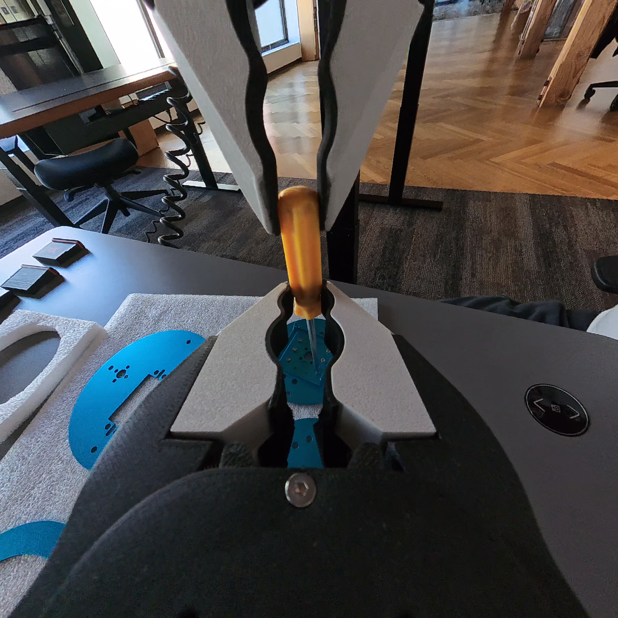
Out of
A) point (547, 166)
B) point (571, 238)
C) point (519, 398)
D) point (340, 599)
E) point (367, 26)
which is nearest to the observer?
point (340, 599)

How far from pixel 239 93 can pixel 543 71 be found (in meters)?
5.12

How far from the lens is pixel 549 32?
14.084ft

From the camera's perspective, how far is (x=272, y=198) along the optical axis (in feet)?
0.31

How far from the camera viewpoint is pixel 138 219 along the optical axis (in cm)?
188.9

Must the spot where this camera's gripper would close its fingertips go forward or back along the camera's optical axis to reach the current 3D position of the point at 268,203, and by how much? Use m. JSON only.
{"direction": "back", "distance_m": 0.059}

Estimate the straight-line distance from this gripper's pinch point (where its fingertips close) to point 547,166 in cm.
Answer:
245.1

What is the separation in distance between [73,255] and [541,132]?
3094mm

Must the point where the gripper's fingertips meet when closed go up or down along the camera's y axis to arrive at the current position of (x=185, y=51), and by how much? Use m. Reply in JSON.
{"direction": "up", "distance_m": 0.053}

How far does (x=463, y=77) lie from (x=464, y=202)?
3164 mm

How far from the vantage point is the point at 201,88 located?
73 millimetres

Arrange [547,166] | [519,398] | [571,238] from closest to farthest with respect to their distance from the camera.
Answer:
[519,398]
[571,238]
[547,166]

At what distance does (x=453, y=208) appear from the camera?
61.44 inches

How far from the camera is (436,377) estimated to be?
7.8 cm

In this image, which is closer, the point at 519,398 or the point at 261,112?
the point at 261,112

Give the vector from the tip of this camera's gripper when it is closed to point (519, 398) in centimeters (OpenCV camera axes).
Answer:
(15.0, 7.8, 3.1)

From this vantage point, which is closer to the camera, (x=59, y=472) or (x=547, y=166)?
(x=59, y=472)

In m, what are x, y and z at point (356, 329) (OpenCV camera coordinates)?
(0.018, 0.008, 0.098)

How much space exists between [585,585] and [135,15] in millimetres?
5022

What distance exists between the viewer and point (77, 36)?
2.65m

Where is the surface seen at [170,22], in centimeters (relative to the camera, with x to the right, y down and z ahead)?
(-3.5, -7.2, 6.5)

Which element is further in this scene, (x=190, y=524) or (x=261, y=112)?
(x=261, y=112)

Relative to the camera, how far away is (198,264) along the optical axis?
0.33 metres

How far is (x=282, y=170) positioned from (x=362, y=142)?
94.26 inches

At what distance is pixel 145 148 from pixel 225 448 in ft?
12.17

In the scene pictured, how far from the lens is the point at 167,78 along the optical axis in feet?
3.92

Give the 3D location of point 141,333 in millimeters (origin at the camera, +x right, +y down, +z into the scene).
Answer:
(-168, 25, 260)
